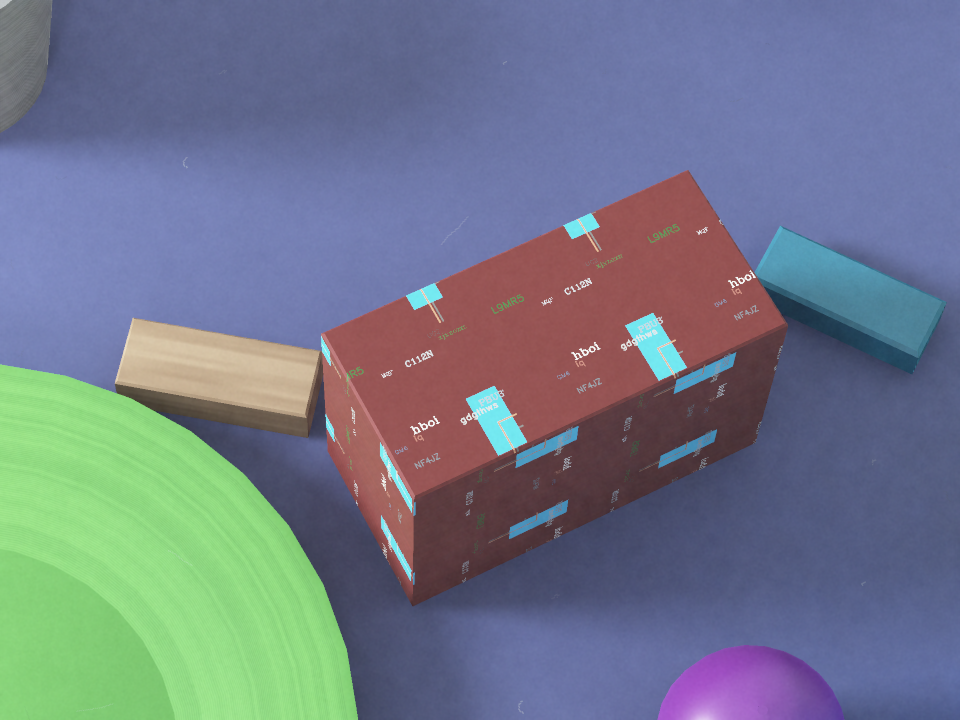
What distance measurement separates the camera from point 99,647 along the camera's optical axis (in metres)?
0.820

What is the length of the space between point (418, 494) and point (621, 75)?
8.80 inches

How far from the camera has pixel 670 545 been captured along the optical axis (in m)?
0.845

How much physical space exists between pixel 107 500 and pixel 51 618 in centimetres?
4.0

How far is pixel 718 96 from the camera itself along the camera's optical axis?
0.921m

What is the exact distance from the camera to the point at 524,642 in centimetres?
82.9

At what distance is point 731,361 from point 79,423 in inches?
8.11

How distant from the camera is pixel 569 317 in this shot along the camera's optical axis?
0.786m

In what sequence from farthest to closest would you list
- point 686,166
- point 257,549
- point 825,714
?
1. point 686,166
2. point 257,549
3. point 825,714

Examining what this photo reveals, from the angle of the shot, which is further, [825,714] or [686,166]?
[686,166]

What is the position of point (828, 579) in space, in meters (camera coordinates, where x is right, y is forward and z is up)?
(0.110, 0.841, -0.069)

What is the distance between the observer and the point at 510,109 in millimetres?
916

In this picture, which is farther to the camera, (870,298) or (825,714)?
(870,298)

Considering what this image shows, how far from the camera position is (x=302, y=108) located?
3.000ft

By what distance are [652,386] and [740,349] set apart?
3.0 centimetres

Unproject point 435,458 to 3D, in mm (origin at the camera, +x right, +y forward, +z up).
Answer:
(-13, 765, -28)

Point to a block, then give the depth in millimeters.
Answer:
[849,299], 870 millimeters

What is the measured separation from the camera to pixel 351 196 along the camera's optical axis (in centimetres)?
89.9
